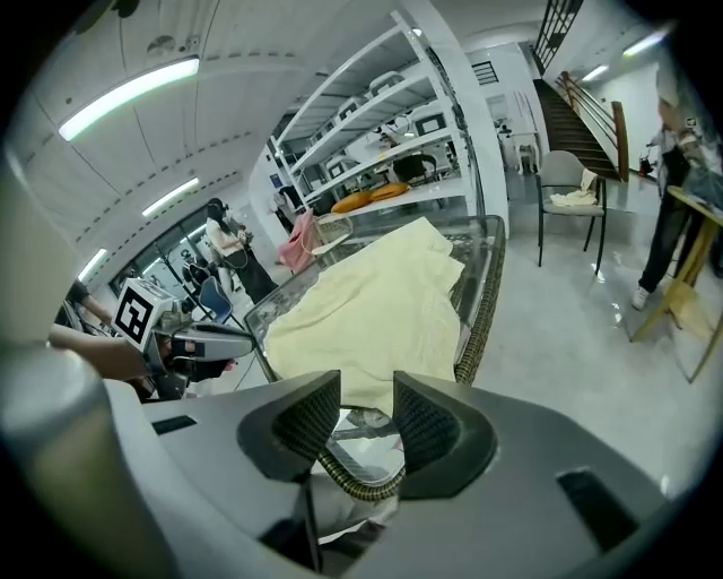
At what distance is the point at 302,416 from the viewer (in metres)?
0.066

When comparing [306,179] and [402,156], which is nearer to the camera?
[402,156]

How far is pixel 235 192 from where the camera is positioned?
3674 millimetres

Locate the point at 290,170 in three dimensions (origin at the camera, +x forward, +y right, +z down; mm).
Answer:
(1847, -955, -1529)

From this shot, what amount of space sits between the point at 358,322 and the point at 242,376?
70.62 inches

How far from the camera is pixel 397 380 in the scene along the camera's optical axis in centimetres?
10.1

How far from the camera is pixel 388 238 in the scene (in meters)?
0.487

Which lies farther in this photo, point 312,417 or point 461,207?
point 461,207

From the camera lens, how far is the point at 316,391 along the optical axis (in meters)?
0.081

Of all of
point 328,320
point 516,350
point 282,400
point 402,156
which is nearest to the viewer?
point 282,400

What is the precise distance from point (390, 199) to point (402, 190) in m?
0.151

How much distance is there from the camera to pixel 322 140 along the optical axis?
4.413 ft

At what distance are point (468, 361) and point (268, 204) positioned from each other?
5.592 m

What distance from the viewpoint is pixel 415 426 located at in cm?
8.3

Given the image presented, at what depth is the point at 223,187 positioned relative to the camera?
3404 mm

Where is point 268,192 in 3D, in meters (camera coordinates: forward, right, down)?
(4.197, -2.805, -2.780)

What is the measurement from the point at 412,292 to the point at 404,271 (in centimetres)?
7.0

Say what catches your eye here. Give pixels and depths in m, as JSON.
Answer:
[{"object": "pants", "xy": [374, 311], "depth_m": 0.262}]
